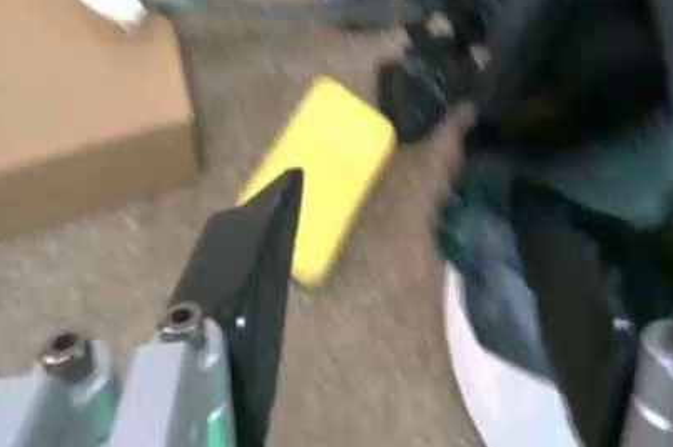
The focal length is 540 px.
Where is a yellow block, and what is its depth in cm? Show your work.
Pixel: (323, 175)
Edge pixels: (268, 150), (359, 209)
Apparent span = √((359 - 268)² + (209 - 150)²) = 108 px
True span ≈ 7.0 cm
Distance = focal length · true span / apparent span = 540 · 7.0 / 108 = 35.0 cm
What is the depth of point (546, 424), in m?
0.290
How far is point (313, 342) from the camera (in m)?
0.354
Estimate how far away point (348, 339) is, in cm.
35.9
